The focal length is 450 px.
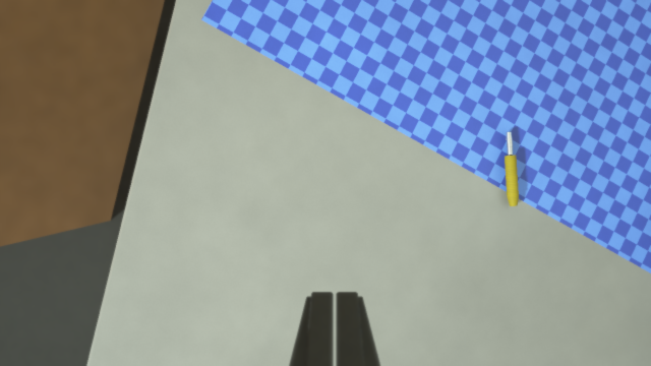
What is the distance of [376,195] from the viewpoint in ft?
1.08

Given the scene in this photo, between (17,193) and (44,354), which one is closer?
(17,193)

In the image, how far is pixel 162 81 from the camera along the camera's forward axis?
0.31m

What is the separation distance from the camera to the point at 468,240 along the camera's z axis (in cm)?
33.8

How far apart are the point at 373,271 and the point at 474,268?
0.08 metres

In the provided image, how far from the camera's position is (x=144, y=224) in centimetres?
30.7

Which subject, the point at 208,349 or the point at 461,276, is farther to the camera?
the point at 461,276

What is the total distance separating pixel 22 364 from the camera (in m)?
1.05

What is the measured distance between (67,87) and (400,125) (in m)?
0.61

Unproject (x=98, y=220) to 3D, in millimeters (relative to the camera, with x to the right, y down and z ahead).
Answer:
(-500, 82, 992)

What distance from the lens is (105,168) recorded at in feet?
3.15

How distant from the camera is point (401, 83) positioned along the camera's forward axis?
13.04 inches

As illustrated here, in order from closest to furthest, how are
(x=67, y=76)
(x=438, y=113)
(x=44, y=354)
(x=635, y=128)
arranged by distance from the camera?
1. (x=438, y=113)
2. (x=635, y=128)
3. (x=67, y=76)
4. (x=44, y=354)

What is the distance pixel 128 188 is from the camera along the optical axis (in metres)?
1.08

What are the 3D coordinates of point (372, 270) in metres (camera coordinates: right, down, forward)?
(0.034, 0.064, 0.328)

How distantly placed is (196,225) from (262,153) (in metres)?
0.07

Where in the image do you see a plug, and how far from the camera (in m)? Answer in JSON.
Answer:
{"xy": [511, 173], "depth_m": 0.335}

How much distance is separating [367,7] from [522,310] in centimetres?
25.5
